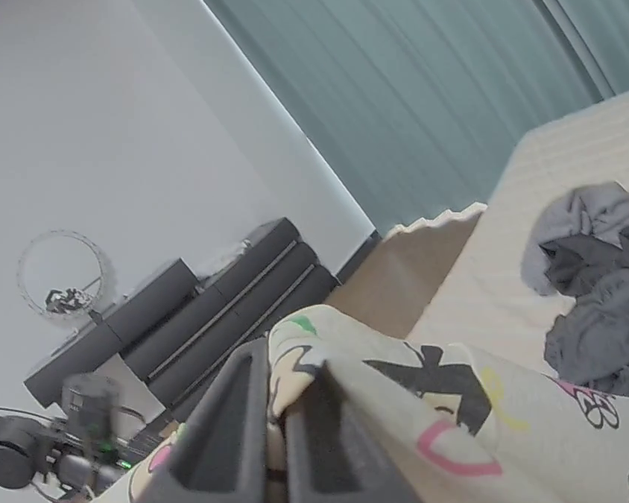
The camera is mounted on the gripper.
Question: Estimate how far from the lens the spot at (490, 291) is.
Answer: 0.83 m

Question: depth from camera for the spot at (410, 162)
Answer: 2.06 m

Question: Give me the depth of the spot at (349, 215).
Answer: 2.55 m

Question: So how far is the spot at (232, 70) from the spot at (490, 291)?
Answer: 2.01 m

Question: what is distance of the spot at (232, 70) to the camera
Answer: 2.18 m

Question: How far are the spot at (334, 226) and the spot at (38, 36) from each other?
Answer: 2.35 m

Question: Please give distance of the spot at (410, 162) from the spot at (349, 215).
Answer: 0.62 m

